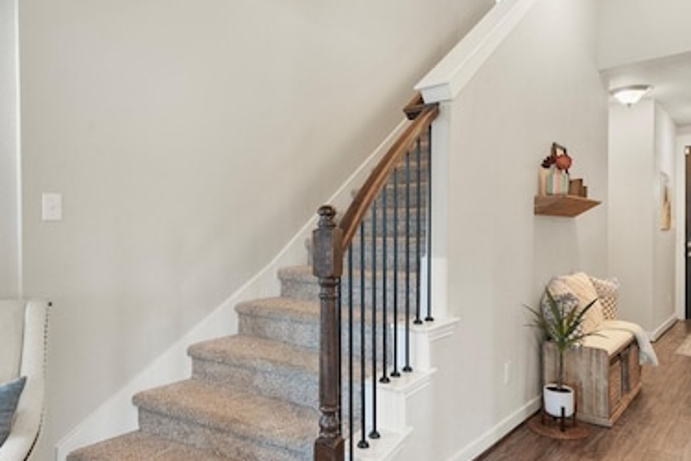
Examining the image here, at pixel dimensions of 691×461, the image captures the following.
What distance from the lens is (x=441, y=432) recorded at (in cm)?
251

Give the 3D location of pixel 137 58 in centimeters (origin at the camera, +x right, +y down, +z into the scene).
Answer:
(-101, -84, 255)

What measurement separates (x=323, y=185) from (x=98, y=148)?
5.21 ft

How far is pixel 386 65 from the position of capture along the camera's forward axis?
13.8 ft

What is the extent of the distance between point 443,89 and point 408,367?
128 centimetres

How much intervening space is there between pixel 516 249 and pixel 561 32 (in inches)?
65.7

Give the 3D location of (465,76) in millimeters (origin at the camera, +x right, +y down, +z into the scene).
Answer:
(579, -750, 2612)

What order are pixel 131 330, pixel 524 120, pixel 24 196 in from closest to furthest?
1. pixel 24 196
2. pixel 131 330
3. pixel 524 120

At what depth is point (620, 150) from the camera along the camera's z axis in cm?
599

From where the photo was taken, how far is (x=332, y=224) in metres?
1.78

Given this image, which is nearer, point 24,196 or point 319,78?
point 24,196

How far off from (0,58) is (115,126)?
515mm

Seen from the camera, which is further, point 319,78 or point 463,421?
point 319,78

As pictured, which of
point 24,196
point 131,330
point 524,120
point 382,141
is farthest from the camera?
point 382,141

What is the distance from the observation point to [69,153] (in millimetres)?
2318

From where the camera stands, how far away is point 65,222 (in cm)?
232

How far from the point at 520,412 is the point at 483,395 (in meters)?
0.62

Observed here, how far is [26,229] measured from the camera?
7.19ft

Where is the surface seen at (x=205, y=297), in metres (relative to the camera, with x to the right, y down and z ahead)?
(-0.77, 0.37, 2.92)

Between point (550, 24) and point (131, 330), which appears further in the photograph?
point (550, 24)

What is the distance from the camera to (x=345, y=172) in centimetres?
386

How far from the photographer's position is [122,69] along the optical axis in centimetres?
250

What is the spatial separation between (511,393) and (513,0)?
7.75ft
